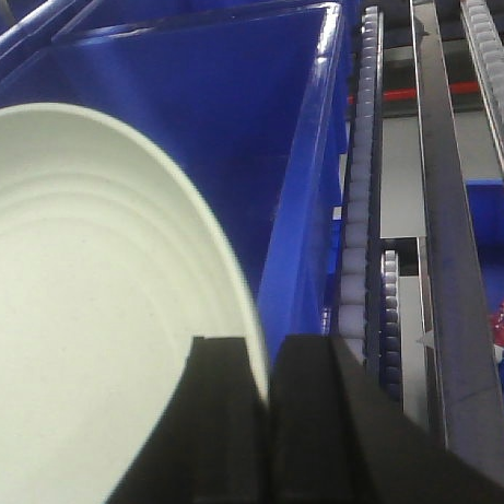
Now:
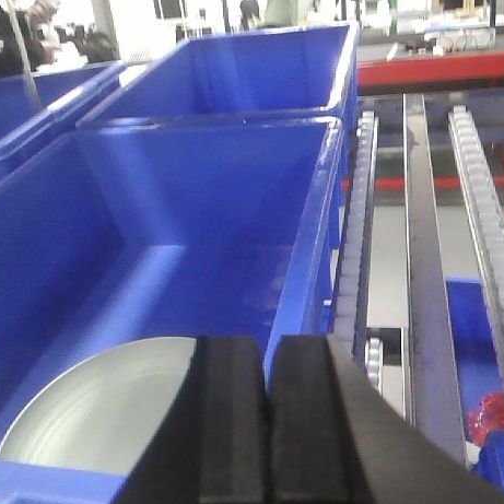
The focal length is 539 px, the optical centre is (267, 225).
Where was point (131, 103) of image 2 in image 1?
[110, 10]
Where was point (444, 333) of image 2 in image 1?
[464, 230]
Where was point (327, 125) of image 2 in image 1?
[325, 10]
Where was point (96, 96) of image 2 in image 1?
[72, 7]
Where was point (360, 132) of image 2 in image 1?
[364, 30]
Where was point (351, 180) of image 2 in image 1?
[357, 82]
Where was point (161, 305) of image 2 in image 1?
hidden
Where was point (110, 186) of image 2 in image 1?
[96, 104]
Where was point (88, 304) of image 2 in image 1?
hidden
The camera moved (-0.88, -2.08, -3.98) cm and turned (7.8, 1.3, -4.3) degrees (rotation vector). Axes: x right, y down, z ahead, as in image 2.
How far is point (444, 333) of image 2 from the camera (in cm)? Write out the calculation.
Same point in image 1: (464, 230)
Lens distortion: small
With the camera's turn undone = (464, 230) rotated by (-7.8, -1.3, 4.3) degrees = (449, 318)
Shift in y = 318 - 333 = -15 px
Pixels from centre = 318 - 225 = 93 px
Depth = (focal length * move down - pixels from centre * move ahead) / shift = (539 * (-2.08) - 93 * (-3.98)) / (-15) = (-1121.12 - (-370.14)) / (-15) = -750.98 / (-15) = 50.1 cm
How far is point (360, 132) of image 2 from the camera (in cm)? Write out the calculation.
Same point in image 1: (364, 30)
Lens distortion: small
With the camera's turn undone = (364, 30) rotated by (-7.8, -1.3, 4.3) degrees = (359, 117)
Shift in y = 117 - 132 = -15 px
Pixels from centre = 117 - 225 = -108 px
Depth = (focal length * move down - pixels from centre * move ahead) / shift = (539 * (-2.08) - (-108) * (-3.98)) / (-15) = (-1121.12 - 429.84) / (-15) = -1550.96 / (-15) = 103.4 cm
